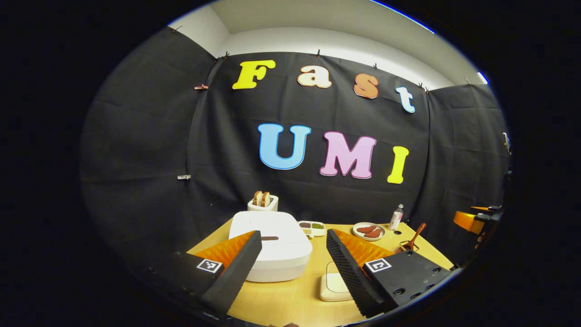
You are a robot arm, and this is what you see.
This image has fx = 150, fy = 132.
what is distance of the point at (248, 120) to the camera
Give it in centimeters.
88.1 cm.
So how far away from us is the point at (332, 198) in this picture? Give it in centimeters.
84.8 cm.
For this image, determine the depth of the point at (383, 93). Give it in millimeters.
797 mm.
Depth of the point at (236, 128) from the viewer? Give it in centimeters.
89.2 cm.
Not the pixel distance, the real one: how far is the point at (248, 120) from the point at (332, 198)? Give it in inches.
30.6 in.
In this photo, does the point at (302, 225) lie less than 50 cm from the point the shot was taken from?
No.
